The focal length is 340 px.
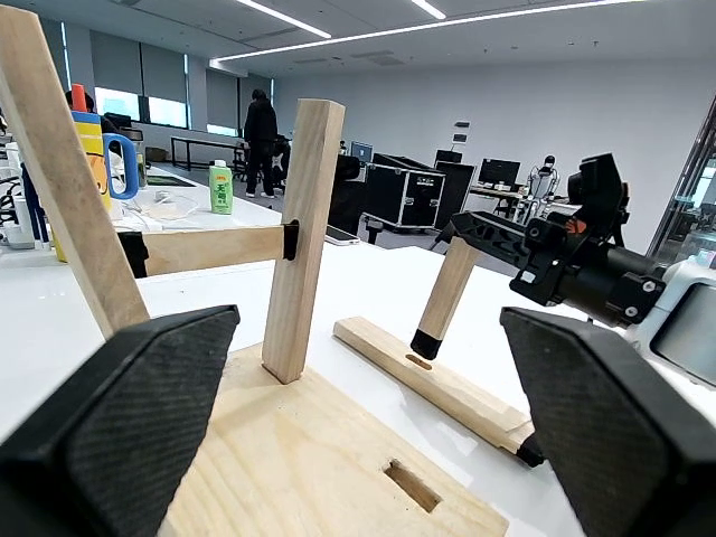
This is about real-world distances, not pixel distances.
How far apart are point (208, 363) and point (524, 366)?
0.249 feet

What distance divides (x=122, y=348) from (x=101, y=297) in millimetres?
136

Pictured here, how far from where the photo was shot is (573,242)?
232 millimetres

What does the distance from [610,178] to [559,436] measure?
0.706ft

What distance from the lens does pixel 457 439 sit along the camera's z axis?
0.894ft

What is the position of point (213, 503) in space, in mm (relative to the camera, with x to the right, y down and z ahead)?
(-77, 108, 173)

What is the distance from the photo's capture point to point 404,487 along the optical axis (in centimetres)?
20.5

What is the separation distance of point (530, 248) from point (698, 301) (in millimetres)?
96

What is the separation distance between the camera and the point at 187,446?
0.237ft

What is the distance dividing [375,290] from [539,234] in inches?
13.14

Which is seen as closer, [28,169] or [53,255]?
[28,169]

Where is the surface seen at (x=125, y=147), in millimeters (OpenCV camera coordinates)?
(-380, -230, 538)

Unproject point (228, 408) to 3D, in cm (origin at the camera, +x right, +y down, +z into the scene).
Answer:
(-9.5, 8.1, 23.5)

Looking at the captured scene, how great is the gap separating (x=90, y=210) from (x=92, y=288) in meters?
0.04

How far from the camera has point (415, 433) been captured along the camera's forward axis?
0.892 feet

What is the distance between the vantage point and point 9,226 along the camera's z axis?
1.748 ft

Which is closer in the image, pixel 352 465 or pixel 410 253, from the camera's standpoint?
pixel 352 465

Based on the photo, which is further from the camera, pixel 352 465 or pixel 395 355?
pixel 395 355

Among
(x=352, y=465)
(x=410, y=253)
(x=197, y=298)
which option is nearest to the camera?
(x=352, y=465)

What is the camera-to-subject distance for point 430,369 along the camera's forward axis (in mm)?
328

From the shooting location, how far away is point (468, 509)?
0.19m

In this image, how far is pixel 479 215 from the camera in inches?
10.98

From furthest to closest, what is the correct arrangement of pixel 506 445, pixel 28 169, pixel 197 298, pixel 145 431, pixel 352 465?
pixel 197 298
pixel 506 445
pixel 352 465
pixel 28 169
pixel 145 431
